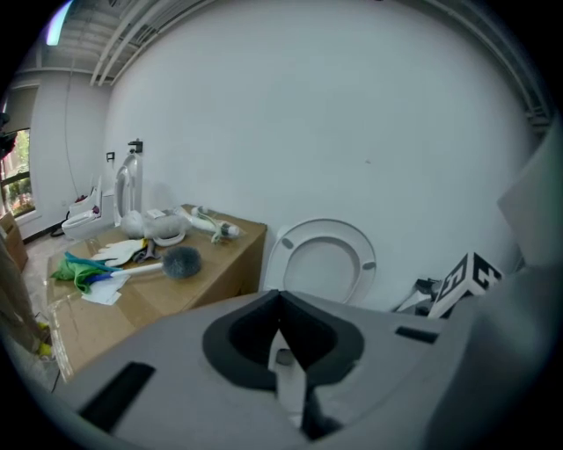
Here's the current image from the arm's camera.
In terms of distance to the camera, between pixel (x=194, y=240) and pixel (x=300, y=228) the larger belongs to pixel (x=194, y=240).
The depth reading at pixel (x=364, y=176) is 48.9 cm.
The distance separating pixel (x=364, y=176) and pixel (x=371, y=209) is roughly 15.0 cm.
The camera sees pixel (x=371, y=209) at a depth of 52.0 cm.
